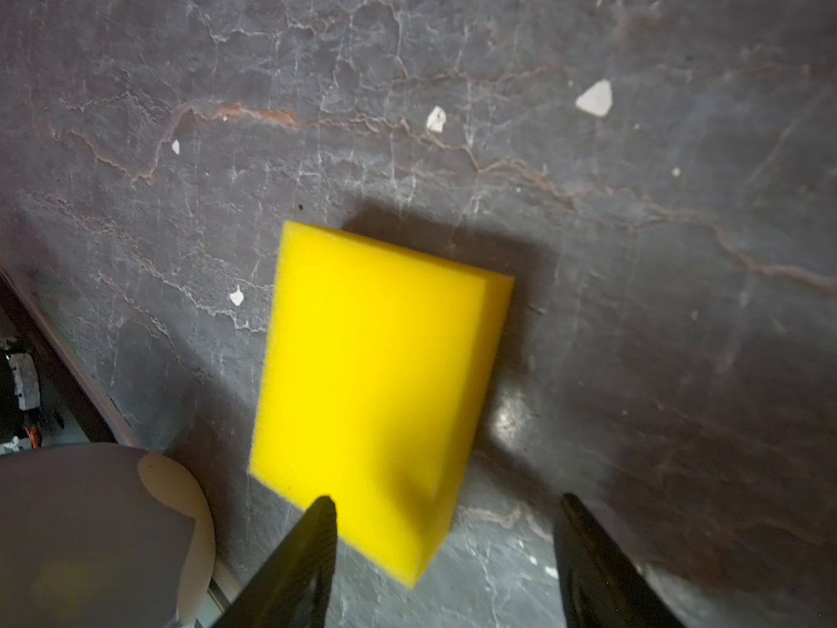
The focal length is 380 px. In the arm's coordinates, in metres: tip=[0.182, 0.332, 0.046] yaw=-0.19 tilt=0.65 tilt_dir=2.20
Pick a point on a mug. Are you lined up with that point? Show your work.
Mug: pixel (52, 530)
Where the gripper would land, going straight down: (465, 486)
Gap right in the picture: about -0.135 m
Gap up in the picture: about -0.025 m
Picture right, in the arm's axes = (cos(yaw), sin(yaw)) = (cos(-0.19), sin(-0.19)) = (0.982, -0.189)
Picture up, in the arm's axes = (-sin(yaw), cos(yaw)) = (0.189, 0.982)
Move = gap right * picture right + gap up * picture up = -0.135 * (0.982, -0.189) + (-0.025) * (0.189, 0.982) = (-0.137, 0.001) m
Target = tip + move = (0.182, 0.332) + (-0.137, 0.001) = (0.045, 0.333) m
Distance to move = sqrt((-0.137)^2 + 0.001^2) = 0.137 m
Lined up (within 0.02 m)? 0.137 >= 0.02, so no
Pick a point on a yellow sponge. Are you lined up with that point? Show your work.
Yellow sponge: pixel (373, 372)
Where the gripper would land, going straight down: (465, 486)
Gap right in the picture: about -0.022 m
Gap up in the picture: about 0.031 m
Picture right, in the arm's axes = (cos(yaw), sin(yaw)) = (cos(-0.19), sin(-0.19)) = (0.982, -0.189)
Picture up, in the arm's axes = (-sin(yaw), cos(yaw)) = (0.189, 0.982)
Move = gap right * picture right + gap up * picture up = -0.022 * (0.982, -0.189) + 0.031 * (0.189, 0.982) = (-0.016, 0.035) m
Target = tip + move = (0.182, 0.332) + (-0.016, 0.035) = (0.166, 0.367) m
Distance to move = sqrt((-0.016)^2 + 0.035^2) = 0.038 m
Lined up (within 0.02 m)? 0.038 >= 0.02, so no
